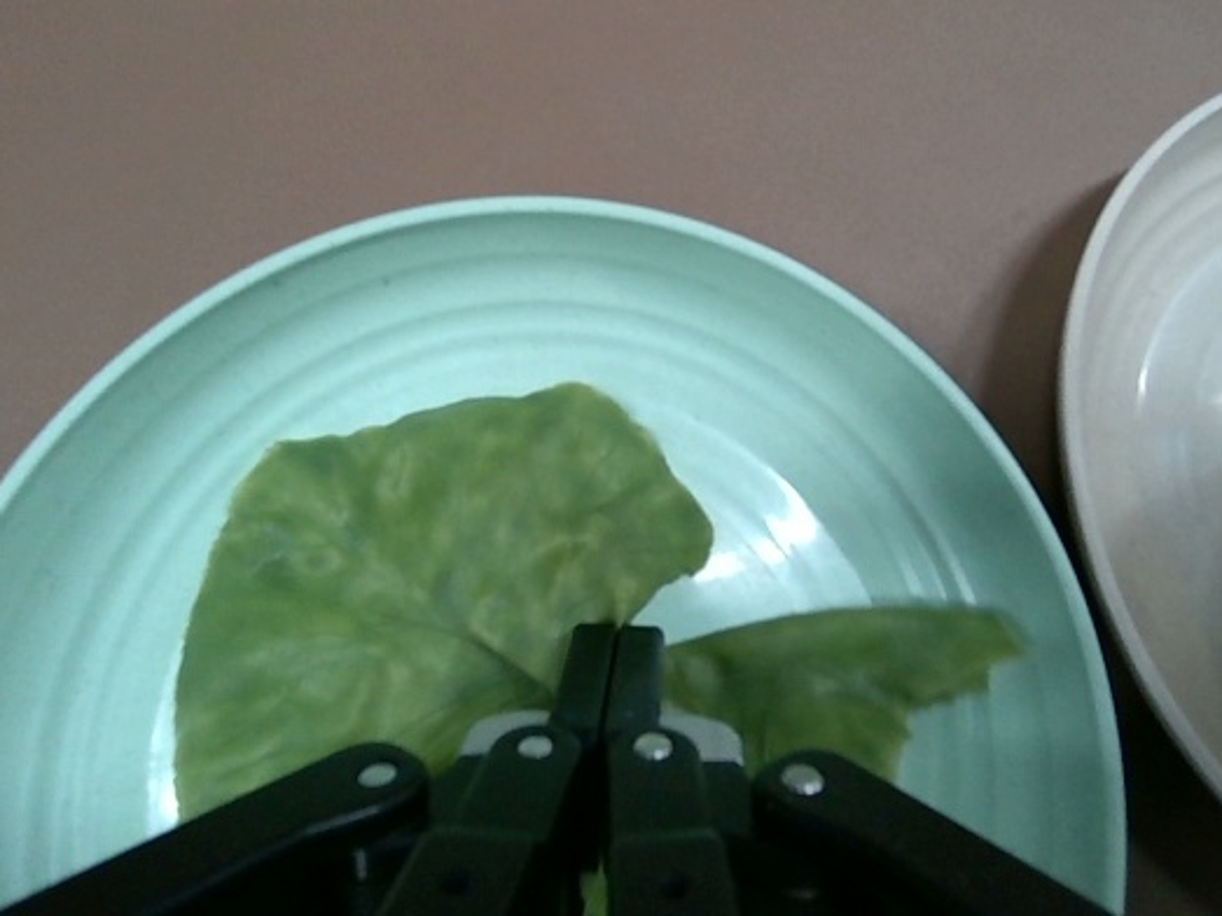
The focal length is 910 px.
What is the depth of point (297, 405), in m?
0.170
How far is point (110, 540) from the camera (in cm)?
15.6
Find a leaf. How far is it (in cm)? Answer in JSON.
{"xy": [403, 576], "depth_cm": 16.6}
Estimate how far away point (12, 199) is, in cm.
19.2
